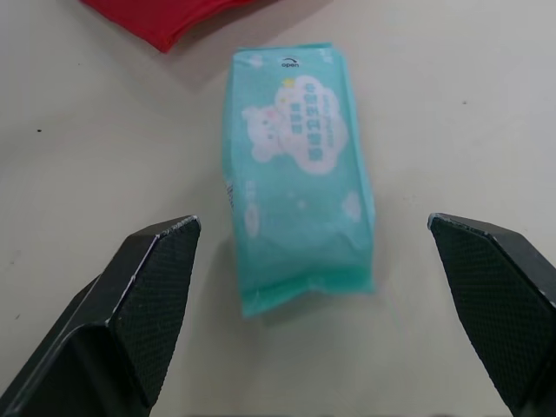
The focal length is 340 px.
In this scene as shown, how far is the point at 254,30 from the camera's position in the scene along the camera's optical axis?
158 mm

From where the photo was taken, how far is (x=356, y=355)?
9.6cm

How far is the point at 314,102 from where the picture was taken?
0.385 ft

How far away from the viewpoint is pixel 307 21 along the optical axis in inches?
6.39

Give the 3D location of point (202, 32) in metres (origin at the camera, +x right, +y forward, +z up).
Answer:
(-0.037, 0.157, 0.082)

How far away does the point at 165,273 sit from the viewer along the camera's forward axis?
7.5cm

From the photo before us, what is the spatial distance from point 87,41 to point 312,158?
124 mm

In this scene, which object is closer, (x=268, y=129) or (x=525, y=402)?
(x=525, y=402)

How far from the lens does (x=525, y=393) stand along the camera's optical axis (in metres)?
0.063

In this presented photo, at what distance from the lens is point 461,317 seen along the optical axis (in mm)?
84

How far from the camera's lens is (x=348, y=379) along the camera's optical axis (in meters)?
0.093

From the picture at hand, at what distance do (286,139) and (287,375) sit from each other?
0.234 ft

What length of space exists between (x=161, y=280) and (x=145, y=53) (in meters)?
0.121

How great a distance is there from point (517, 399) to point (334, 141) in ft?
0.264

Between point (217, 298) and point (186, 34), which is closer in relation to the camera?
point (217, 298)

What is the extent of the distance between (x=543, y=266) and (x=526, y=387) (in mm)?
23

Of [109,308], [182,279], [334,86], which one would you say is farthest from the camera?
[334,86]

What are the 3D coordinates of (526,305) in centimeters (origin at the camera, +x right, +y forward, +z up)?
(4.6, 6.2, -1.8)

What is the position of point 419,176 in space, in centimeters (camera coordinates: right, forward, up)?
(5.1, 12.5, 1.2)

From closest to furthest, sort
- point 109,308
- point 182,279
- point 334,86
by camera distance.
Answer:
point 109,308
point 182,279
point 334,86

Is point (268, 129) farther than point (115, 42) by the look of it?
No

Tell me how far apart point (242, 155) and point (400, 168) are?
0.060 m

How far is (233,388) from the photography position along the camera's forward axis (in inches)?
3.52
